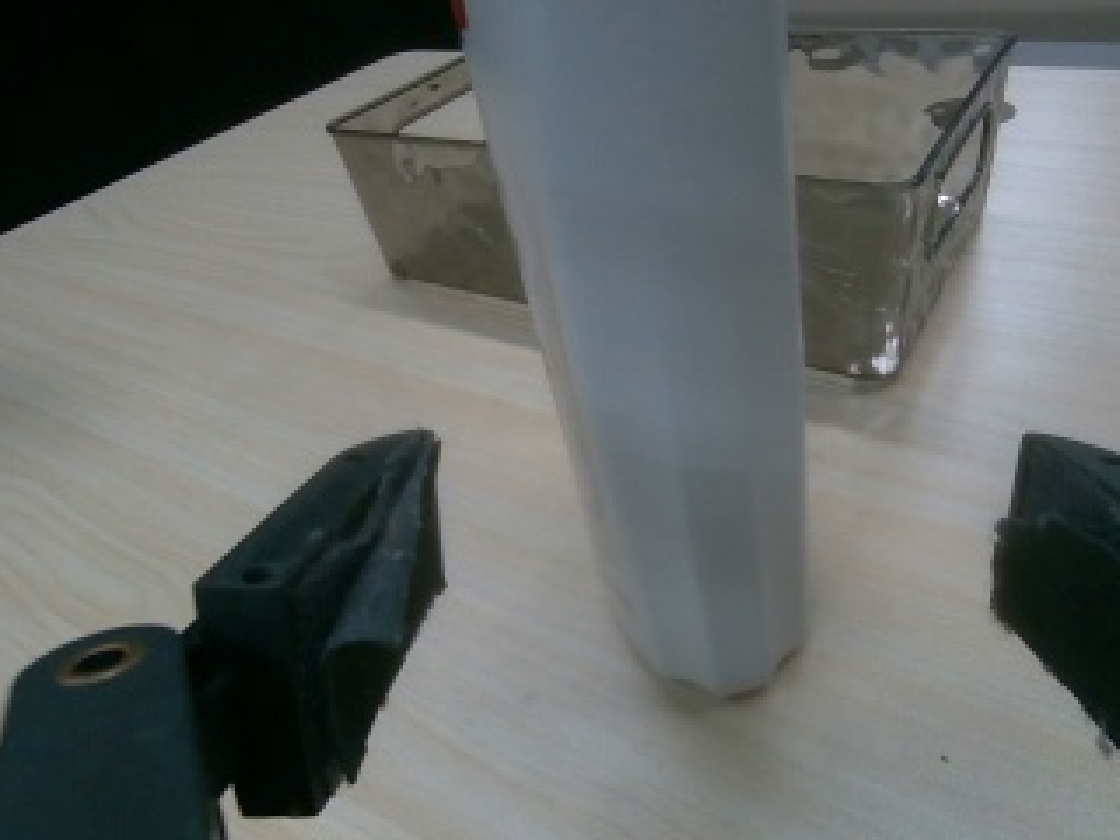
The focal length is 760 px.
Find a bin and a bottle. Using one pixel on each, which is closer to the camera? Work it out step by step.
Bin: at (887, 194), depth: about 22.3 cm
Bottle: at (663, 330), depth: about 12.8 cm
Compare the depths: 12.8 < 22.3
Answer: bottle
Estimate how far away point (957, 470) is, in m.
0.24
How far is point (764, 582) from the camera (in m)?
0.17
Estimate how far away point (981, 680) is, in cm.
18.9
